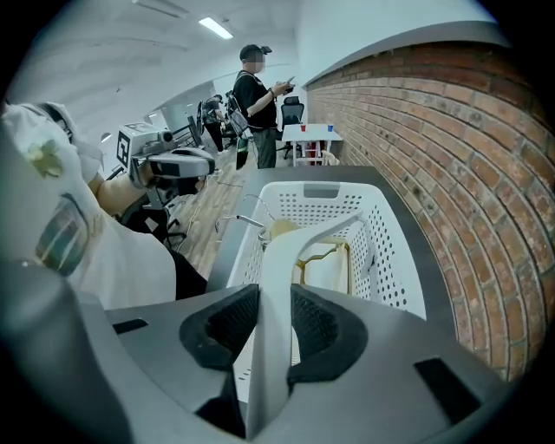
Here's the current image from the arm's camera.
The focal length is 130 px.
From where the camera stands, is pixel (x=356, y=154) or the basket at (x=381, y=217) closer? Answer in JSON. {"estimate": "basket at (x=381, y=217)"}
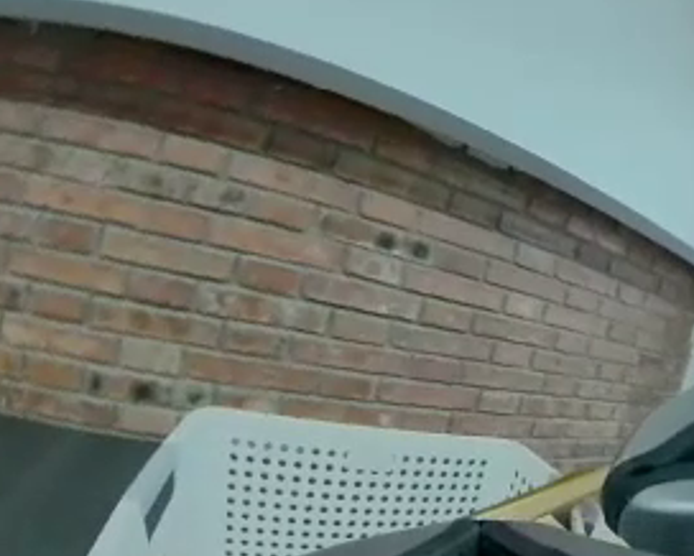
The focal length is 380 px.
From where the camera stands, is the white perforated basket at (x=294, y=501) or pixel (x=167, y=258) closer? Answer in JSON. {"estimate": "white perforated basket at (x=294, y=501)"}
